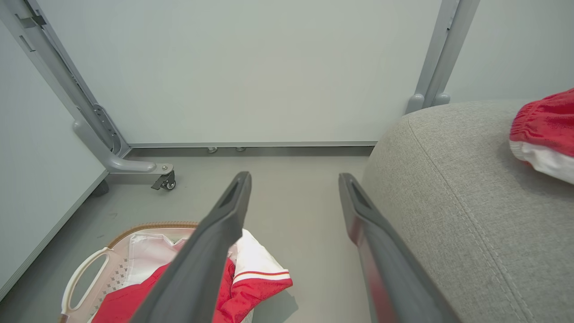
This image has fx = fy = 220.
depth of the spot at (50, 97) 50.7 centimeters
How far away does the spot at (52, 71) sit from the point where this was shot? 53.5 centimeters
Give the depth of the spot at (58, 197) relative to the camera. 53.0 centimeters
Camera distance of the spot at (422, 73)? 55.9 centimeters
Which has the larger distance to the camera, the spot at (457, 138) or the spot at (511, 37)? the spot at (511, 37)
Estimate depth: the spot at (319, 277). 47.9 centimeters
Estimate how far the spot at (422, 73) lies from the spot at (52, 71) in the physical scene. 95.9 centimeters
